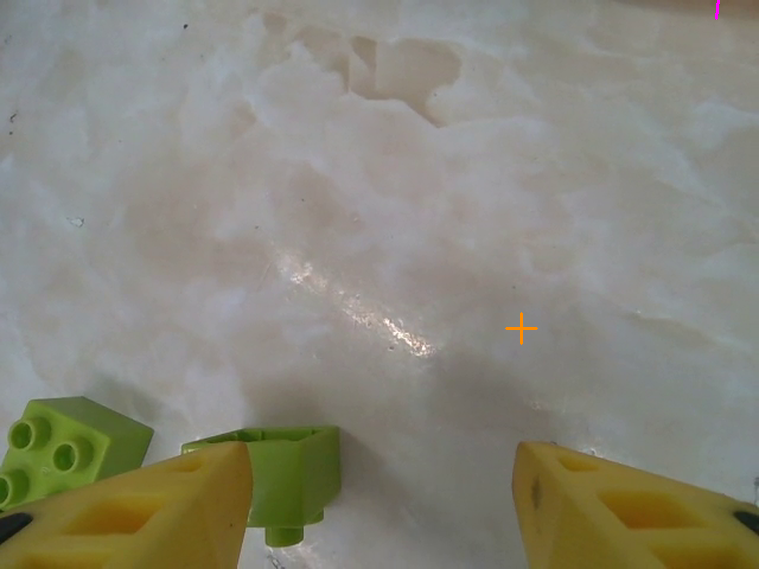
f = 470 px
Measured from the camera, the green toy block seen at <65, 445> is 131 mm away.
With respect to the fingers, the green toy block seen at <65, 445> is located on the left.
